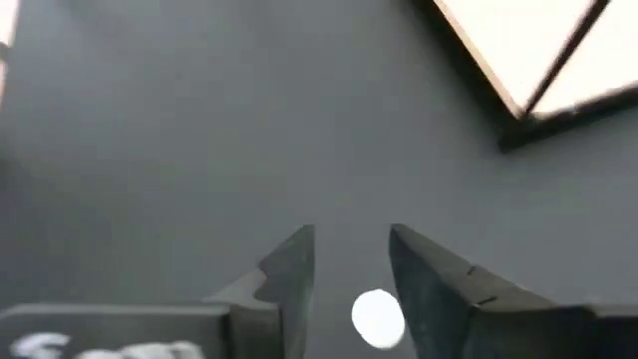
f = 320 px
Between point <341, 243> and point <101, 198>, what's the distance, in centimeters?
Looks like 24.0 centimeters.
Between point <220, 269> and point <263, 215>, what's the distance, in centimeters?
Looks like 5.6 centimeters.
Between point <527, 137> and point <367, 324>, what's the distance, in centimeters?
Looks like 19.0 centimeters.
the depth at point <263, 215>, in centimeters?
27.8 centimeters from the camera.
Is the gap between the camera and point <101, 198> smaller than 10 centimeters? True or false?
False.
